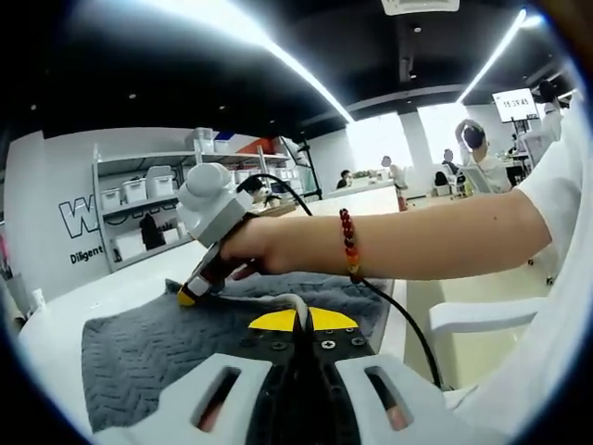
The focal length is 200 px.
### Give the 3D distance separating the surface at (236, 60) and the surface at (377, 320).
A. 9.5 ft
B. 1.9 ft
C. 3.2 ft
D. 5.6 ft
A. 9.5 ft

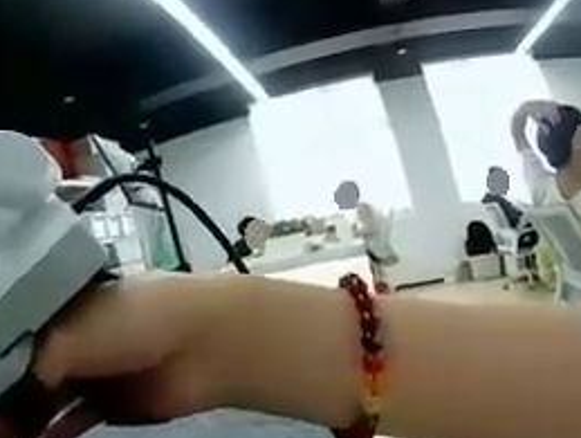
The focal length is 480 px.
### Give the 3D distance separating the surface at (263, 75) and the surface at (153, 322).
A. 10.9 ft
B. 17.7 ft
B. 17.7 ft

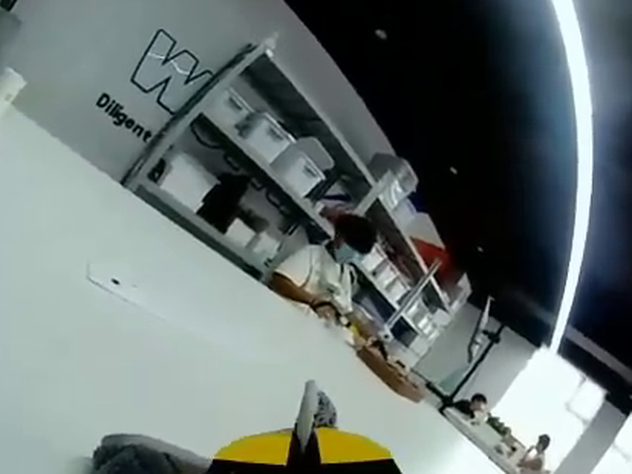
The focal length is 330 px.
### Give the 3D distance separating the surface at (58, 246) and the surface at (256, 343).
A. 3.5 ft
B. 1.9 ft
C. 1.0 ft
C. 1.0 ft

